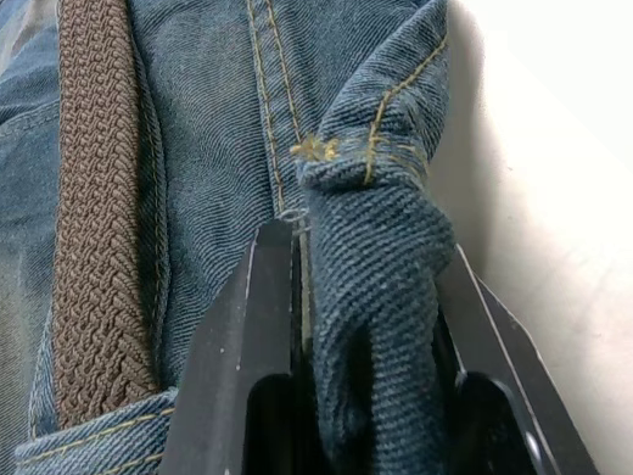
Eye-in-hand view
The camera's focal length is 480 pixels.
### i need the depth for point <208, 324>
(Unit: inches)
2.6

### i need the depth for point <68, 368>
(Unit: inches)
3.6

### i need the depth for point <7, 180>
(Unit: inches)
6.5

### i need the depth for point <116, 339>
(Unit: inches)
3.5

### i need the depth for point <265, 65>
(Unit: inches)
4.5

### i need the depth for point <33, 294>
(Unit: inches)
5.6

